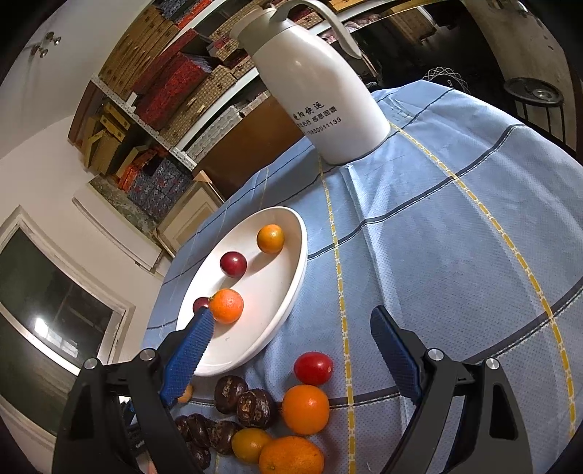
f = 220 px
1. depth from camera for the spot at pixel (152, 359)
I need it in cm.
6.4
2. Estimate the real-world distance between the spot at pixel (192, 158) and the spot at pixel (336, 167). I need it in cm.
114.0
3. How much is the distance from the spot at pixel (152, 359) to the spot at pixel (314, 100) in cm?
33.6
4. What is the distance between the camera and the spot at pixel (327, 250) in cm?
25.3
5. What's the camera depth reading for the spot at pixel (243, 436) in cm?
13.1
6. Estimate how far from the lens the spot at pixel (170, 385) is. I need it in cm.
6.1
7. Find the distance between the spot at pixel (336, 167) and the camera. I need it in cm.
35.0
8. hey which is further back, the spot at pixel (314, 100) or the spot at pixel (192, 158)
spot at pixel (192, 158)
